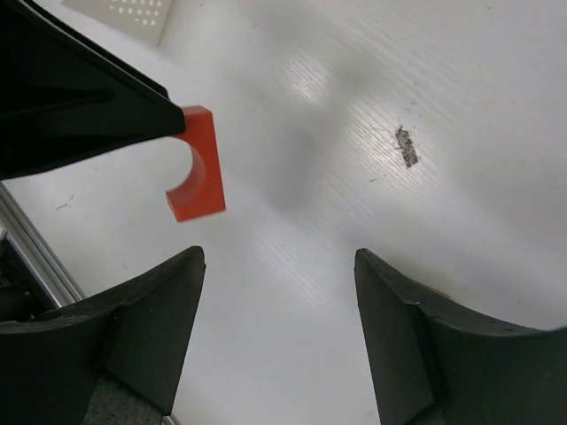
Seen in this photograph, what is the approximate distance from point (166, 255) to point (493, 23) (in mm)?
359

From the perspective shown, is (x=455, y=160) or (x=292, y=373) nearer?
(x=455, y=160)

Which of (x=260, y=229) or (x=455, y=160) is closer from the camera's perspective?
(x=455, y=160)

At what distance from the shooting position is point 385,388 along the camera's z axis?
0.10m

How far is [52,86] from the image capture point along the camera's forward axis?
13.5 centimetres

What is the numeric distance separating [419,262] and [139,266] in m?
0.30

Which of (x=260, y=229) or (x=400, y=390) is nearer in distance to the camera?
(x=400, y=390)

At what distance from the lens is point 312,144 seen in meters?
0.30

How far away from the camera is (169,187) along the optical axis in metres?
0.37

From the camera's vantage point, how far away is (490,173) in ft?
0.81

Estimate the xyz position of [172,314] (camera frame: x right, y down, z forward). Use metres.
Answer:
(-0.039, 0.034, 0.113)

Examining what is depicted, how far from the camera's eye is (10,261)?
48.3cm

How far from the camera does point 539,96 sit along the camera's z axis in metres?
0.23

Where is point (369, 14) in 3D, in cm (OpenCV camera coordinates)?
(6.2, -15.4, 27.1)

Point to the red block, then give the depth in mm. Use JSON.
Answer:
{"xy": [199, 173], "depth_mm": 202}

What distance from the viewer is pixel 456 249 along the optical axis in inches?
10.27

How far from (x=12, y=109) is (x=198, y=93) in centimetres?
23.0

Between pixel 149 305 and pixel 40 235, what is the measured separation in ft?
1.59
